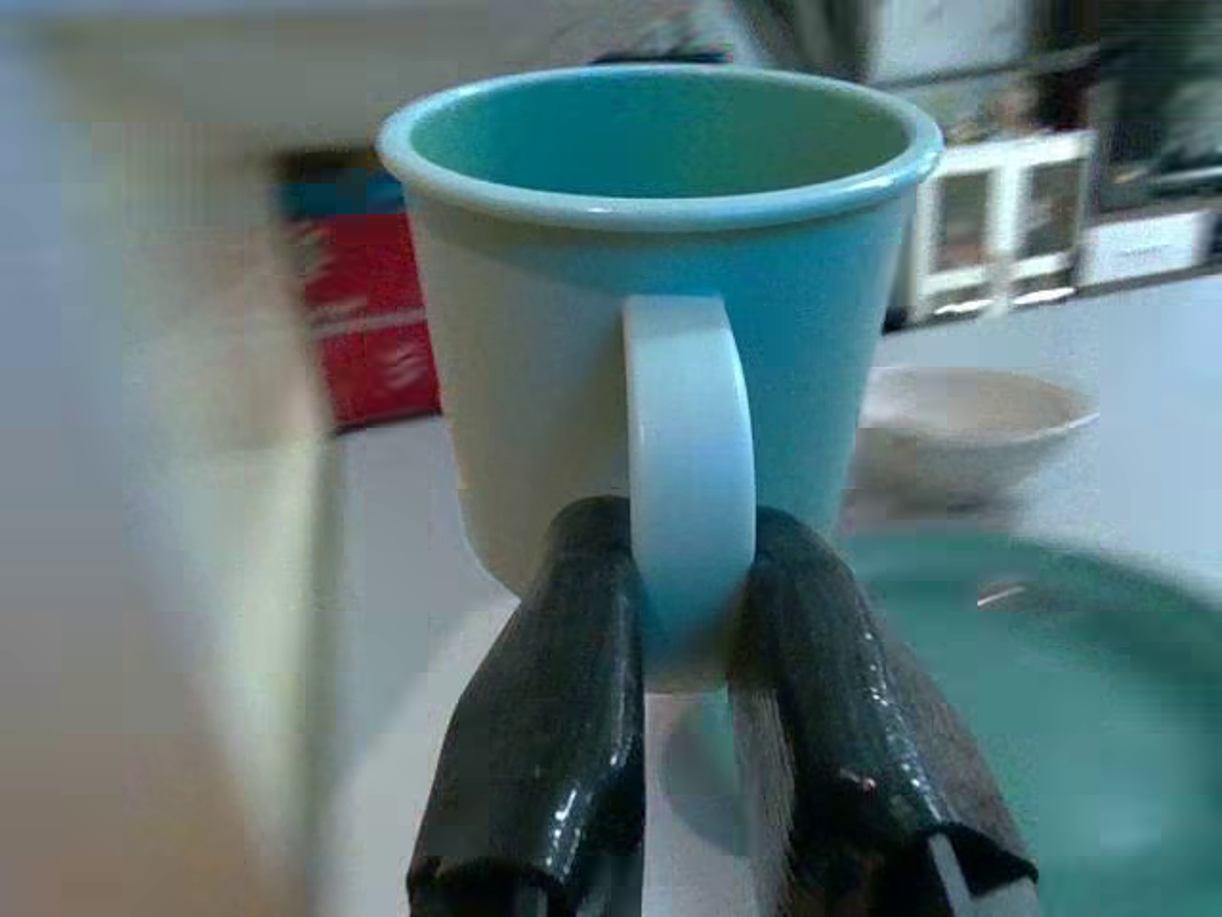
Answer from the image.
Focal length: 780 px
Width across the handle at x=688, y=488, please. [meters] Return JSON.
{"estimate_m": 0.013}
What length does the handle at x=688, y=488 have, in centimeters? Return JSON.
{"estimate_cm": 4.4}
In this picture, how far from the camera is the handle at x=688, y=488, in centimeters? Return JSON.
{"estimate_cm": 7.9}
